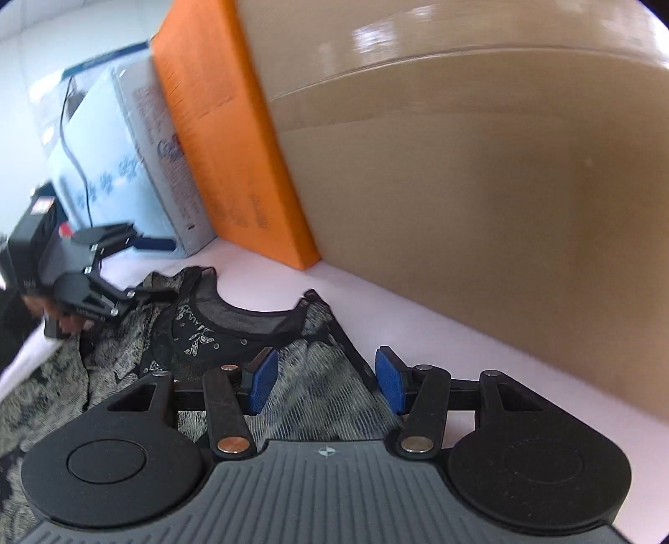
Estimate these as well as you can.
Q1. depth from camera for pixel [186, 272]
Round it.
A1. 0.33 m

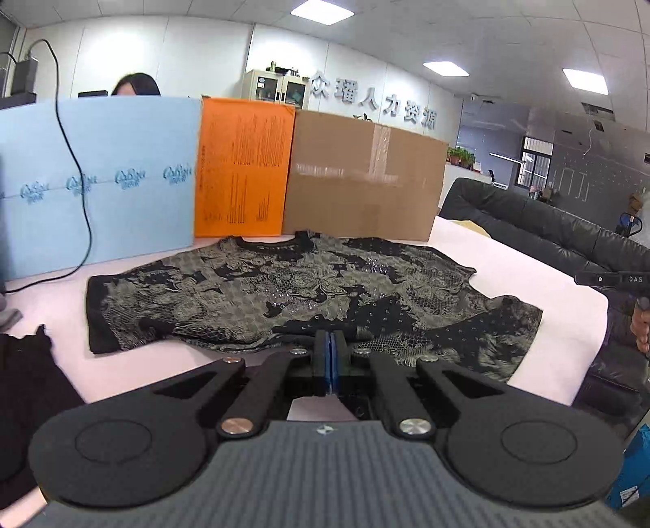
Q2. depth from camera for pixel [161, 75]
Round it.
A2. 2.91 m

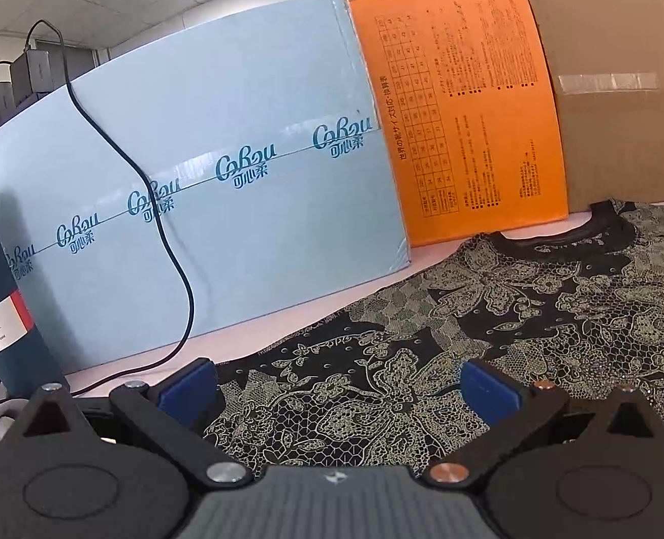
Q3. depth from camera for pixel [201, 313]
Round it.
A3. 0.35 m

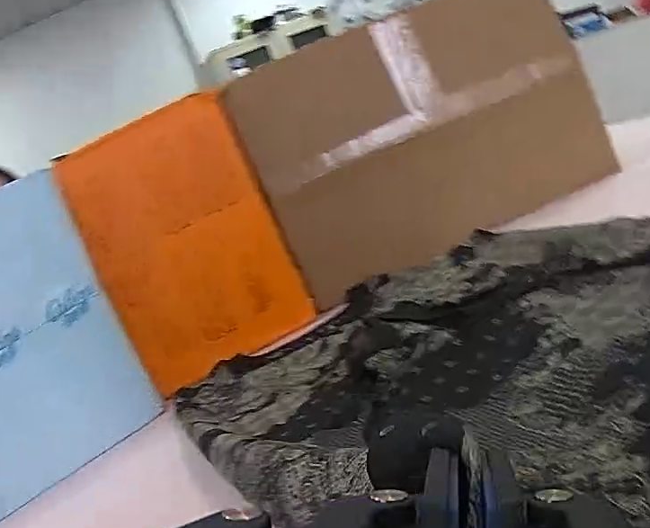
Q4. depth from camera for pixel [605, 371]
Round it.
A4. 0.29 m

